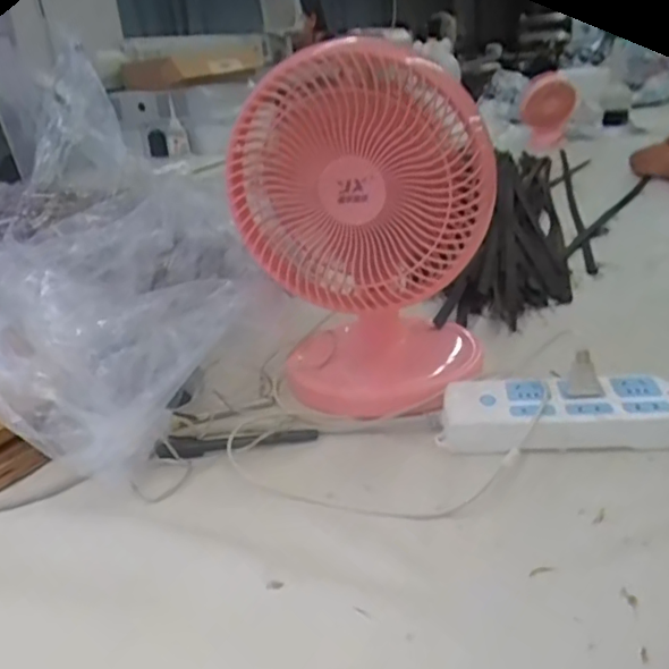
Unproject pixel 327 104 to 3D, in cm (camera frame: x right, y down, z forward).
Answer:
(-0.6, -17.6, 51.6)

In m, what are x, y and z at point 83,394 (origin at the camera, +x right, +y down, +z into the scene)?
(-0.179, 0.042, 0.480)

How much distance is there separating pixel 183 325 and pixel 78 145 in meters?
0.35

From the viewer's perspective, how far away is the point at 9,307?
1.992 feet

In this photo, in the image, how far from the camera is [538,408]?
528 mm

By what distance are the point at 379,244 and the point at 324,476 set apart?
0.19 meters

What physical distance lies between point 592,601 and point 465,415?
18.9cm

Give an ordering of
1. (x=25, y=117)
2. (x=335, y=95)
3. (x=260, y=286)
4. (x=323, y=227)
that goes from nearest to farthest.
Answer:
1. (x=335, y=95)
2. (x=323, y=227)
3. (x=260, y=286)
4. (x=25, y=117)

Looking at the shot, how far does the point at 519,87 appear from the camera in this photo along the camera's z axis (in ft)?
7.52

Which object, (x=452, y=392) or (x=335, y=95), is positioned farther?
(x=452, y=392)

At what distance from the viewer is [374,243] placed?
0.56 m

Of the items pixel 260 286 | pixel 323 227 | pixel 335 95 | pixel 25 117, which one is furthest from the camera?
pixel 25 117

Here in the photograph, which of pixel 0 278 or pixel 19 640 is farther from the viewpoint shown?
pixel 0 278

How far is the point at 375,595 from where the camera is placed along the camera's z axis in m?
0.40

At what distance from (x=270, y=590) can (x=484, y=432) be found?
0.687 ft

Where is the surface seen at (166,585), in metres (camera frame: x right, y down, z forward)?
(-0.107, 0.159, 0.426)

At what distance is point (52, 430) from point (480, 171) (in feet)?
1.26

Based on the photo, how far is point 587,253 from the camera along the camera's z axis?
3.256 ft

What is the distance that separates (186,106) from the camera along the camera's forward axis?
7.622 ft

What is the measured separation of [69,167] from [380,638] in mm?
638

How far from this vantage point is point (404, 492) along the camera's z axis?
0.49 meters

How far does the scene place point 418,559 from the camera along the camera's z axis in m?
0.43

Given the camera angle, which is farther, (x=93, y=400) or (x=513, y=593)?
(x=93, y=400)
